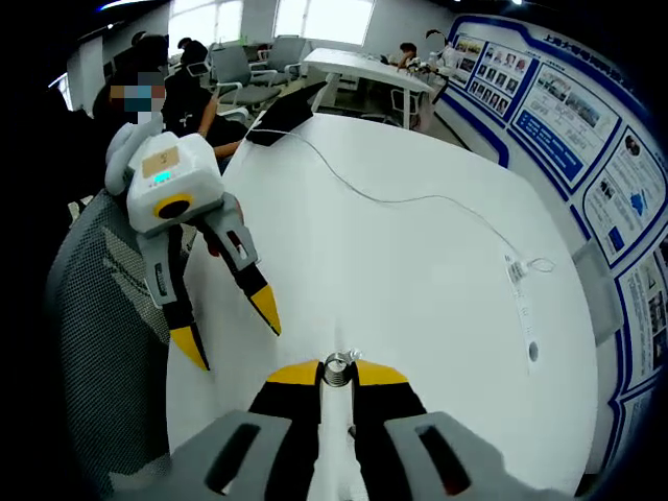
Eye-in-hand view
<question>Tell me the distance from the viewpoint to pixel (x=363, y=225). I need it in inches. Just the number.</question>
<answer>13.6</answer>
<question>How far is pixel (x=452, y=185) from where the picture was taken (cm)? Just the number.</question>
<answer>47.7</answer>
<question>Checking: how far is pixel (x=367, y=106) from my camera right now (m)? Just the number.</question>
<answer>2.418</answer>
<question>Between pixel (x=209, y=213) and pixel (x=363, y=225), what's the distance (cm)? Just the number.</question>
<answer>23.8</answer>
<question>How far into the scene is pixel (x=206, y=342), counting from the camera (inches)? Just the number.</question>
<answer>8.4</answer>
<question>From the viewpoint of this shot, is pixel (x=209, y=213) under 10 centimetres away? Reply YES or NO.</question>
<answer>NO.</answer>
